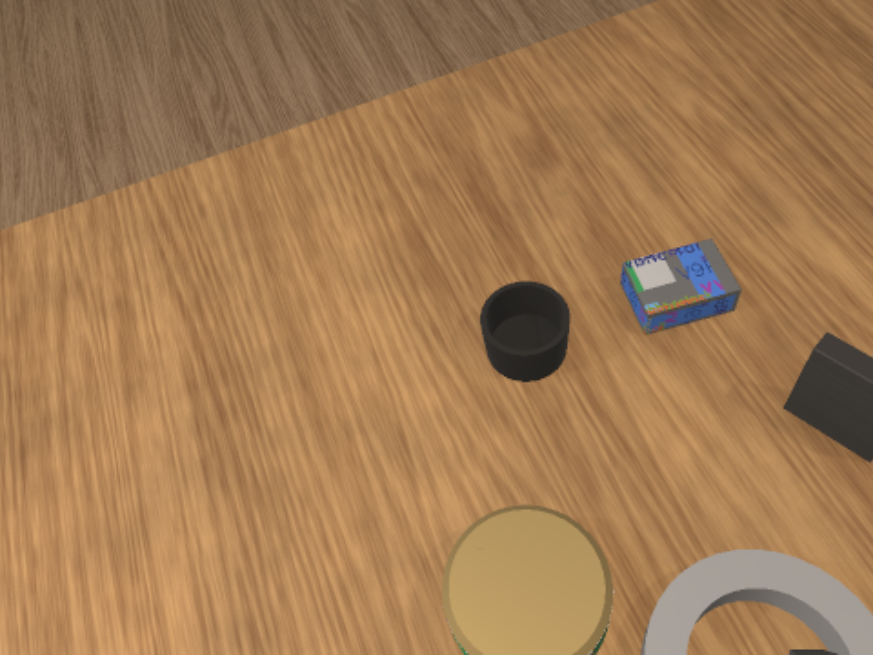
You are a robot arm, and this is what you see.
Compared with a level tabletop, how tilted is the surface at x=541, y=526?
0 deg
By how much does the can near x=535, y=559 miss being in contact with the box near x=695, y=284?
140 millimetres
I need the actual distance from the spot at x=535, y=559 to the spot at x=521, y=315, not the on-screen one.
172 millimetres
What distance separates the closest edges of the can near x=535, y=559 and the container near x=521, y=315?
91 millimetres
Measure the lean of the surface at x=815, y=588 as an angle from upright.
90 deg
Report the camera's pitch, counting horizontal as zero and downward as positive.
55 deg
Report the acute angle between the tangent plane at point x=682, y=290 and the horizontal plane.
0 deg
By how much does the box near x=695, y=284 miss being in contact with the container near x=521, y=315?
47 millimetres
